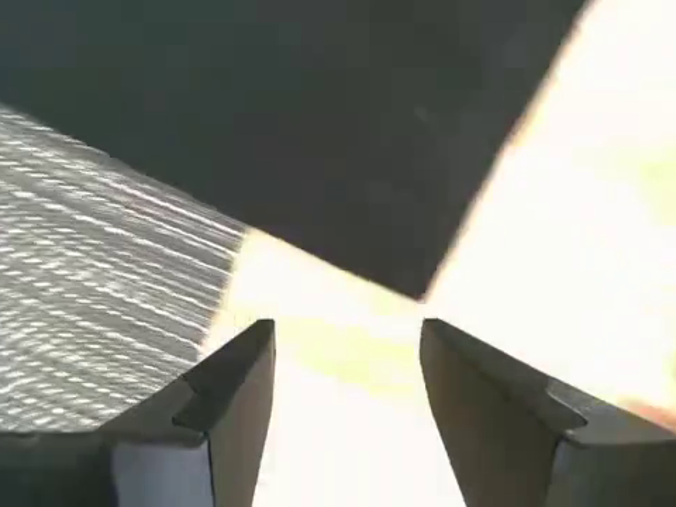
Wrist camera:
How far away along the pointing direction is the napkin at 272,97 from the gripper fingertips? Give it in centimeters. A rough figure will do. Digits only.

5

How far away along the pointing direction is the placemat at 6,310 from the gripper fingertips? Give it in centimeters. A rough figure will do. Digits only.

5

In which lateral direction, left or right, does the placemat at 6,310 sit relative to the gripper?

left

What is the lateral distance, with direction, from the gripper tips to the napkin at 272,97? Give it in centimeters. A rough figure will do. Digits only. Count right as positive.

-2

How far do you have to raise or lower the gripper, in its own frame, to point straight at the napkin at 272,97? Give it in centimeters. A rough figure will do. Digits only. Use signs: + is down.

-5

